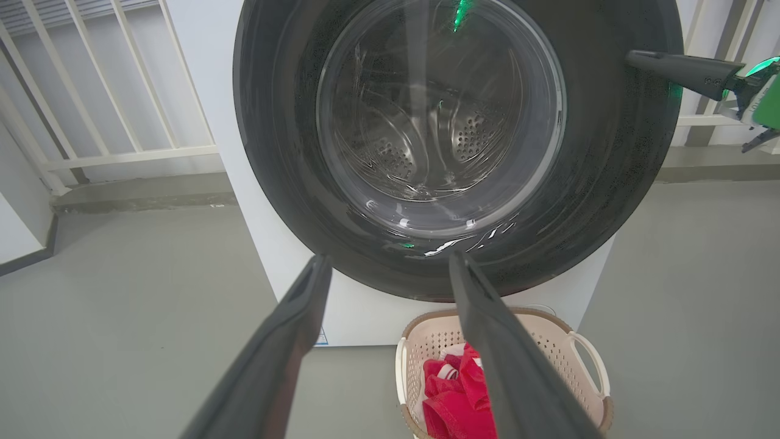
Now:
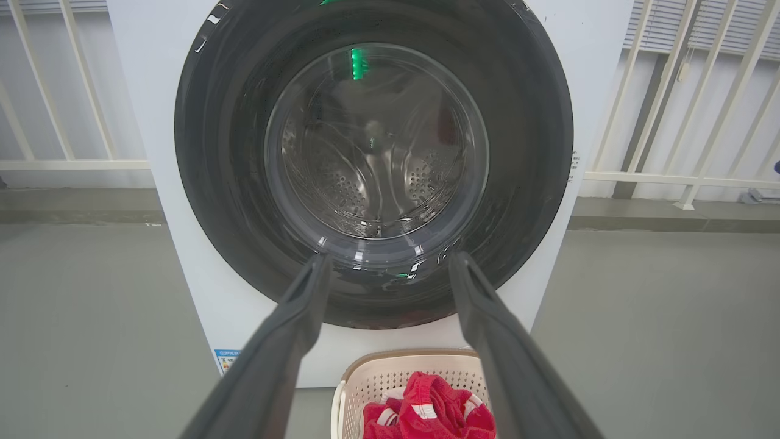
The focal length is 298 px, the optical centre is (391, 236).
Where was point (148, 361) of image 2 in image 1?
[229, 324]
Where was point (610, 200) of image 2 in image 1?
[683, 149]
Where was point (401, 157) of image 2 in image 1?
[448, 116]
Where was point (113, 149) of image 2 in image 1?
[174, 138]
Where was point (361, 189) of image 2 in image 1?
[407, 154]
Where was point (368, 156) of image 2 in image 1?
[413, 118]
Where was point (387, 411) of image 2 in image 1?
[447, 366]
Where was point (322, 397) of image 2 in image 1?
[386, 354]
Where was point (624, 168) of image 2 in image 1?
[700, 110]
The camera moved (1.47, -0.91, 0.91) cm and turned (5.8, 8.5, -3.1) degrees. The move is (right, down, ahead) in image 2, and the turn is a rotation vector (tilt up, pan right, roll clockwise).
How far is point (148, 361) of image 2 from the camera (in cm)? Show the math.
Match in image 1: (229, 324)
Lens distortion: too large to triangulate
Depth ≈ 68.3 cm
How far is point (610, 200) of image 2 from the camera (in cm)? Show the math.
Match in image 1: (683, 149)
Lens distortion: too large to triangulate
Depth ≈ 160.7 cm
